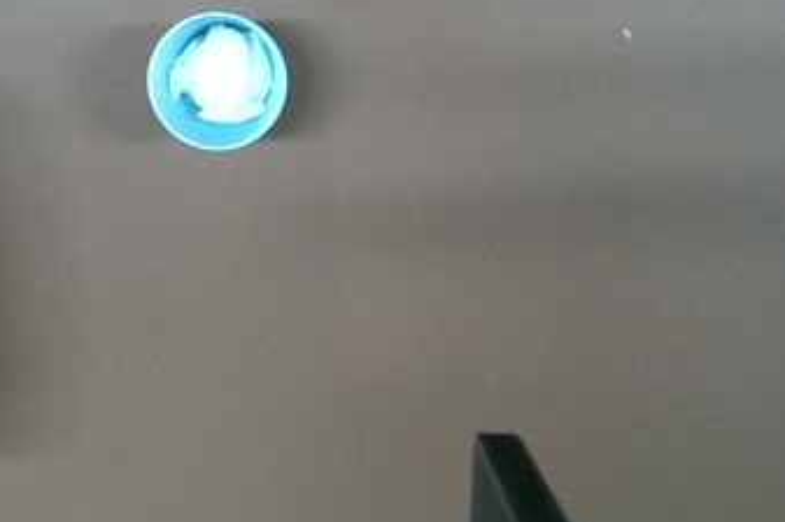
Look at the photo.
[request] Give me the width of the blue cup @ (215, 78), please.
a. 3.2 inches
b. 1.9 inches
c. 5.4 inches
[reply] a
